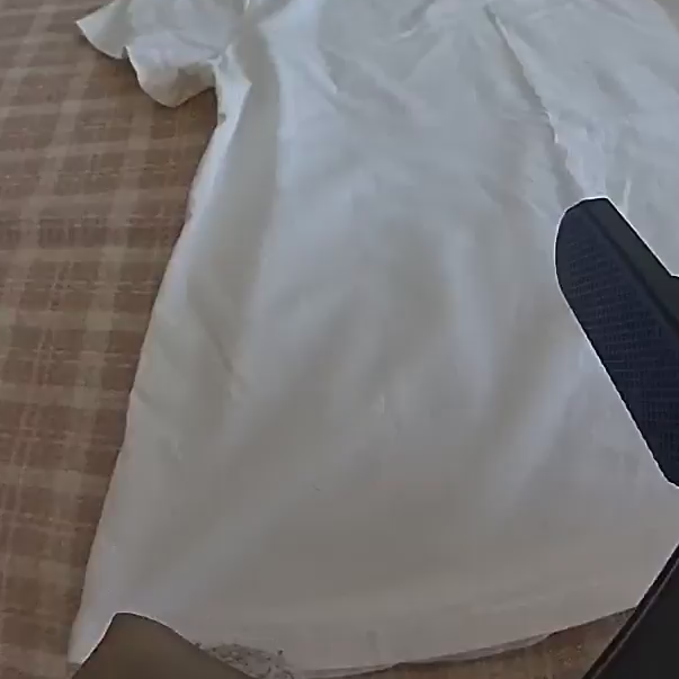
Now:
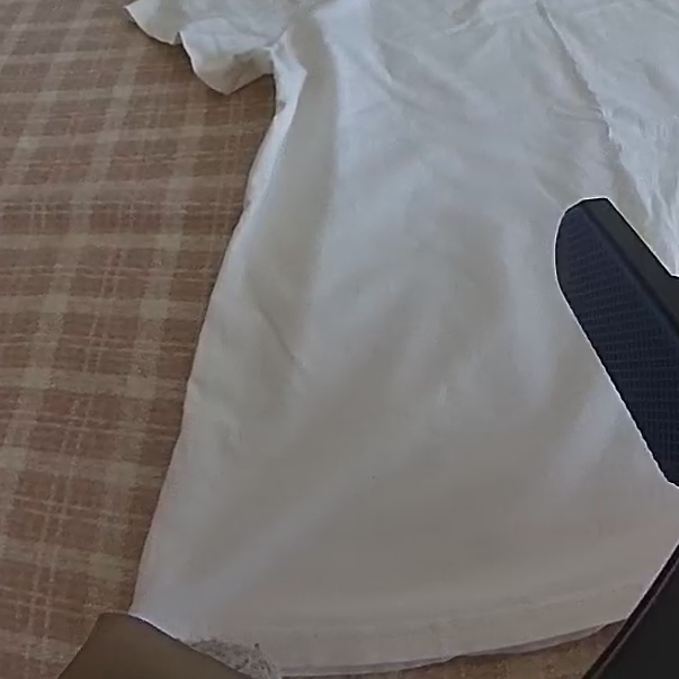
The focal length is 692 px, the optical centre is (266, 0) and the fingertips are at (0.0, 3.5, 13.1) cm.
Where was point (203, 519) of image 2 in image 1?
[145, 528]
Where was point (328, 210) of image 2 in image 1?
[268, 221]
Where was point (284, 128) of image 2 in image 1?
[225, 141]
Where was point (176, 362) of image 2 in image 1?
[119, 373]
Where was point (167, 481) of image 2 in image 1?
[110, 490]
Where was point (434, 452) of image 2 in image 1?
[376, 460]
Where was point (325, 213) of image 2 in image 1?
[266, 225]
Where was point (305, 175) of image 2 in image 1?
[246, 187]
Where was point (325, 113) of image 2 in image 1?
[268, 125]
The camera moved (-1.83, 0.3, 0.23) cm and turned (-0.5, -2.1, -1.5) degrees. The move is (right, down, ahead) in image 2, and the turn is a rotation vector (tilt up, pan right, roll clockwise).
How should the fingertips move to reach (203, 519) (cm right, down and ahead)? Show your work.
Same point in image 1: (145, 528)
Lens distortion: too large to triangulate
Depth ≈ 19.9 cm
Right of the camera ≈ -2.3 cm
Down from the camera ≈ 18.9 cm
From the fingertips = (right, down, depth) − fingertips = (-2.3, 18.9, 19.9) − (0.0, 3.5, 13.1) = (-2.3, 15.4, 6.8) cm
Between the fingers? no
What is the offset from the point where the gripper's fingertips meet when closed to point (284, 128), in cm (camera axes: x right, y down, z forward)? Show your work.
Same point in image 1: (225, 141)
Lens distortion: small
Corrected for the turn = (225, 141) rotated by (0.5, 2.1, 1.5) degrees = (247, 134)
Shift in x = 247 − 284 = -37 px
Pixels from centre = 247 − 266 = -19 px
Depth = (focal length × move right − pixels from centre × move ahead) ÷ shift = (692 × (-1.83) − (-19) × 0.23) ÷ (-37) = (-1266.36 − (-4.37)) ÷ (-37) = -1261.99 ÷ (-37) = 34.1 cm
Right of the camera ≈ 0.9 cm
Down from the camera ≈ 6.5 cm
From the fingertips = (right, down, depth) − fingertips = (0.9, 6.5, 34.1) − (0.0, 3.5, 13.1) = (0.9, 3.0, 21.0) cm
Between the fingers? no
